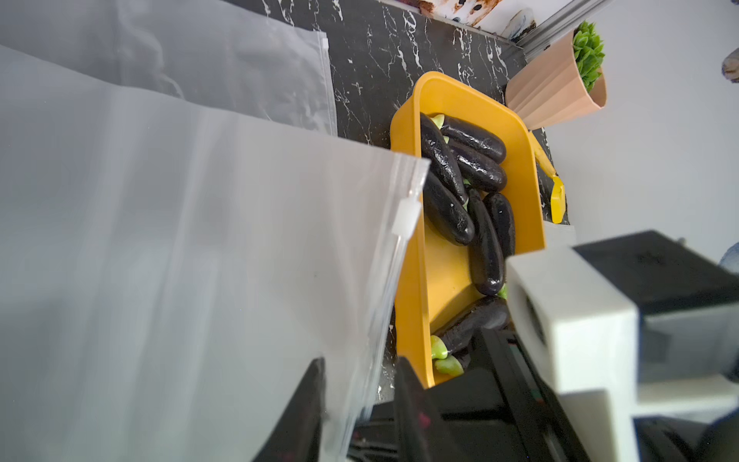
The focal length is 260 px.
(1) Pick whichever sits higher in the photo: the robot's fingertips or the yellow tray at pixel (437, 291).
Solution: the yellow tray at pixel (437, 291)
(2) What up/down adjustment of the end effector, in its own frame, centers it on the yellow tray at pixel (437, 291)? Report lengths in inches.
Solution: down by 5.6 inches
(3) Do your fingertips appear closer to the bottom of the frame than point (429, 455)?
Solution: no
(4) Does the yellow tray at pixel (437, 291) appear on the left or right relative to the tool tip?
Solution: right
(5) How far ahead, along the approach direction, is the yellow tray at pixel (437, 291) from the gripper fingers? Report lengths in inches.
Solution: 8.2 inches
